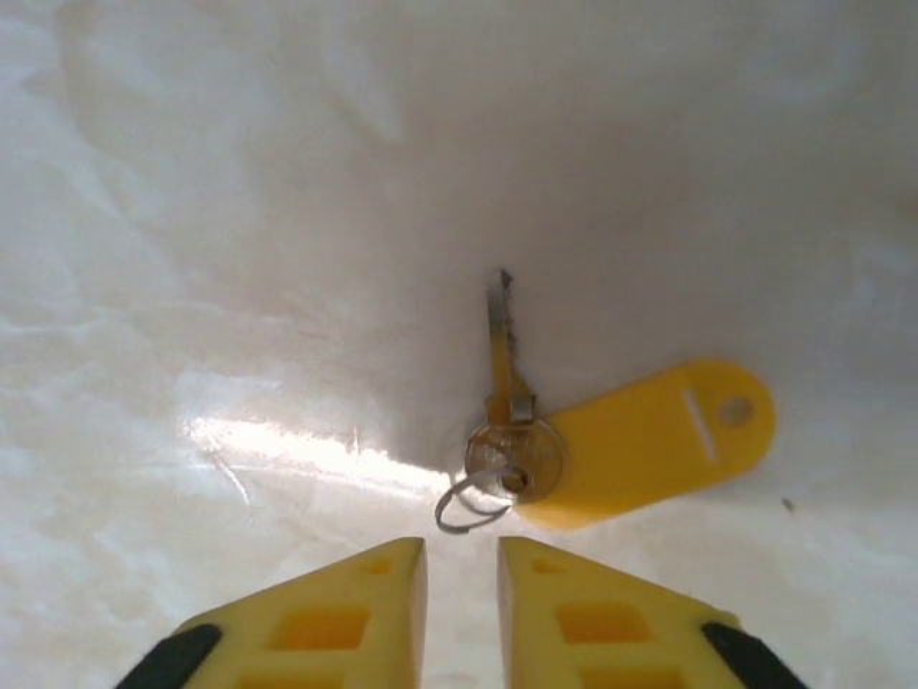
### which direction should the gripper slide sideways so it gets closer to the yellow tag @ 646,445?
right

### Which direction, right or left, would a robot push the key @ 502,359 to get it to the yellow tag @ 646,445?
right

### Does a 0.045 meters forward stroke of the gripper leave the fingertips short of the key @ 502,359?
No

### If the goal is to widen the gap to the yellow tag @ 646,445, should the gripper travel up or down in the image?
down

